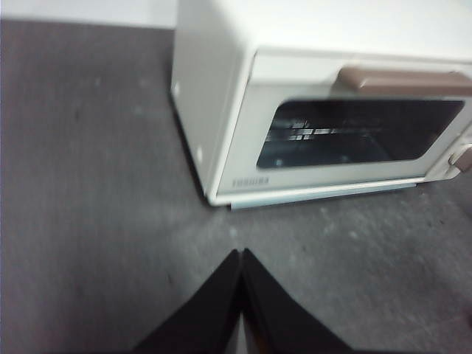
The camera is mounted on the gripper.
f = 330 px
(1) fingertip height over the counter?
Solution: I'd estimate 0.189 metres.
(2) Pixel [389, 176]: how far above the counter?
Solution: It's 0.043 metres up.
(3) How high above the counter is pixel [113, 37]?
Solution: Its height is 0.000 metres.
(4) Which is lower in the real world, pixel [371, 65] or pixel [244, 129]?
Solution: It's pixel [244, 129].
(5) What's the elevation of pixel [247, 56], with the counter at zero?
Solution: It's 0.192 metres up.
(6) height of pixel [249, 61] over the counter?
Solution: It's 0.189 metres up.
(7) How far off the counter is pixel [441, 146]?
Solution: Its height is 0.092 metres.
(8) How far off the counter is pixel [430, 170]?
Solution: Its height is 0.049 metres.
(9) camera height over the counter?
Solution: It's 0.294 metres up.
